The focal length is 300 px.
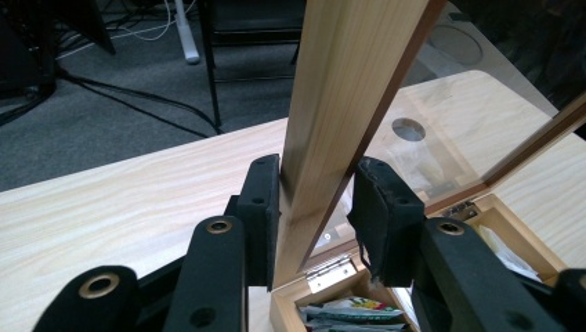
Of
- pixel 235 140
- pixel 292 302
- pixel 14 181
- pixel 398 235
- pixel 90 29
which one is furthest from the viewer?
pixel 90 29

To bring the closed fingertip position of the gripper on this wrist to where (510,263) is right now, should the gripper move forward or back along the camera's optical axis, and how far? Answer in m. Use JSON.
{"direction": "forward", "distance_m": 0.128}

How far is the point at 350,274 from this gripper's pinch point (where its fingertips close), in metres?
0.14

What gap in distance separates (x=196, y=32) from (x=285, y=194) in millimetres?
1904

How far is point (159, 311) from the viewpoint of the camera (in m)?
0.06

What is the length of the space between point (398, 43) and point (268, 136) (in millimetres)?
354

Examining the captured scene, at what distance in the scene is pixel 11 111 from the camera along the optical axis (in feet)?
4.00

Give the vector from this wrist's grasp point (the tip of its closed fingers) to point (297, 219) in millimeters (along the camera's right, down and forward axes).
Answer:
(-8, 13, 4)

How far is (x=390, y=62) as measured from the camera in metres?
0.07

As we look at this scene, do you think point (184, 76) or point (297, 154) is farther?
point (184, 76)

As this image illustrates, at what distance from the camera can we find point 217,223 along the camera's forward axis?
71mm

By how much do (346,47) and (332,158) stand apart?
0.03 metres

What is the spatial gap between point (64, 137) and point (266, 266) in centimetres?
143.3

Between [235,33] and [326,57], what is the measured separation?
109.3 cm

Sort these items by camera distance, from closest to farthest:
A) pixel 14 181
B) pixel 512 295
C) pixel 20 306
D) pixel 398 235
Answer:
pixel 512 295, pixel 398 235, pixel 20 306, pixel 14 181

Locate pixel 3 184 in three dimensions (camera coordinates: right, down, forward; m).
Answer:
(-1.005, 0.064, 1.035)

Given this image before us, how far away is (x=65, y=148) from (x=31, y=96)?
14.16 inches

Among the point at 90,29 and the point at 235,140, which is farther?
the point at 90,29

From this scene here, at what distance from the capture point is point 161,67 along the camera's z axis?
59.98 inches

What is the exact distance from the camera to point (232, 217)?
72 millimetres

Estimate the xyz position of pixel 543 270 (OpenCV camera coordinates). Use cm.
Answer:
(20.8, 8.7, 24.7)

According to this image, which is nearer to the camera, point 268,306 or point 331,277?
point 331,277

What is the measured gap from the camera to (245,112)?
1371 millimetres

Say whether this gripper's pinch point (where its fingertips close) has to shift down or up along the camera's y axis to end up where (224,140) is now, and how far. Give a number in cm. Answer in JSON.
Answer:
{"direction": "up", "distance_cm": 4.2}

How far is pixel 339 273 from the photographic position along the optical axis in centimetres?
22.5

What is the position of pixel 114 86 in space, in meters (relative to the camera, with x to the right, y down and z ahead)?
(-0.834, -0.371, 1.389)

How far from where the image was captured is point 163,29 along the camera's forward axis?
1.74 m
